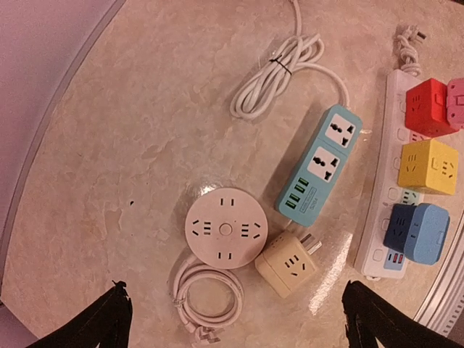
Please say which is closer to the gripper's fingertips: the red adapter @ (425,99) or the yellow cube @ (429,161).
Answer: the yellow cube
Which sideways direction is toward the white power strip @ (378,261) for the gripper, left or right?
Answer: right
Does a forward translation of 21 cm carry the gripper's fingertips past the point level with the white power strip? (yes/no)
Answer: yes
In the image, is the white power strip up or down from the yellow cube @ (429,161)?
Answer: down
